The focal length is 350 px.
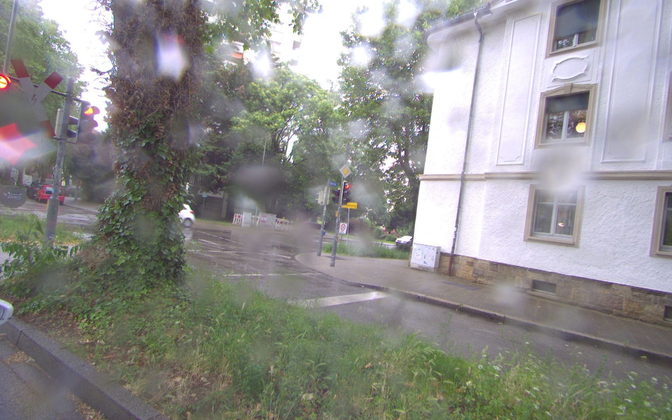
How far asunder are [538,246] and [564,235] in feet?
2.65

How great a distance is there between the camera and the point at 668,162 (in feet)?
29.7

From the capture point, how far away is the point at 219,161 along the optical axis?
113ft

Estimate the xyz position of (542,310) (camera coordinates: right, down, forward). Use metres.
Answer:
(5.27, 2.26, 8.87)

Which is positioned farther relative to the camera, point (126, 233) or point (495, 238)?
point (495, 238)

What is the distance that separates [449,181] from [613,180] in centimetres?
527

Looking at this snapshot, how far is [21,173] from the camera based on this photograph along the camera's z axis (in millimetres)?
63868

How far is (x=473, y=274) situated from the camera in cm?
1277

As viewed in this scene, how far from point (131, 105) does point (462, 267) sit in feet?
39.3

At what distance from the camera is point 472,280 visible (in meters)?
12.7

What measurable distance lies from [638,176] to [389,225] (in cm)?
6031

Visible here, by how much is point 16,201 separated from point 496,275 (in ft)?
48.8

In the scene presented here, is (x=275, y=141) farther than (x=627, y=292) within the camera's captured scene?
Yes

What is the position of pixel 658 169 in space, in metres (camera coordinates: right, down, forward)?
(8.54, -1.27, 9.19)

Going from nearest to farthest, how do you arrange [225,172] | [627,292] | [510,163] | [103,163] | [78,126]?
[78,126] → [627,292] → [510,163] → [225,172] → [103,163]

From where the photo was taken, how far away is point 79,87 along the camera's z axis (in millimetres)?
6763

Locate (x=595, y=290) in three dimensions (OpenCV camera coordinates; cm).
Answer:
(740, 196, 989)

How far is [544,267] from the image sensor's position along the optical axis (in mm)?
10968

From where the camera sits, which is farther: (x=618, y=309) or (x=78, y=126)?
(x=618, y=309)

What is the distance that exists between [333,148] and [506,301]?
29084mm

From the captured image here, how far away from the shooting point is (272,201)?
4052 cm

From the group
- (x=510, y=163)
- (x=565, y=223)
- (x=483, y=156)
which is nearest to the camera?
(x=565, y=223)

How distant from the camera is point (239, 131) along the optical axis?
105ft
